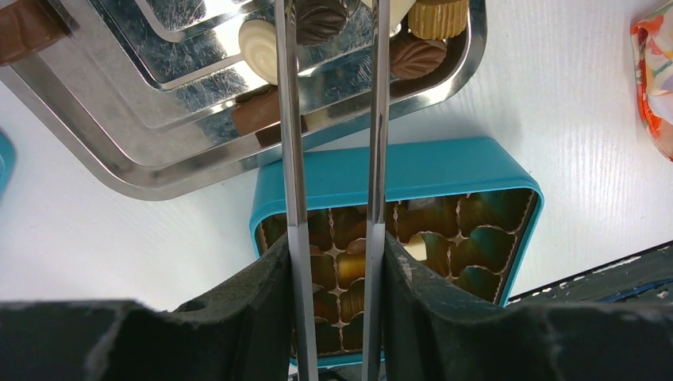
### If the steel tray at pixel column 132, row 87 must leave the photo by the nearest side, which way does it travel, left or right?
Left.

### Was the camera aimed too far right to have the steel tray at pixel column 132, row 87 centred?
Yes.

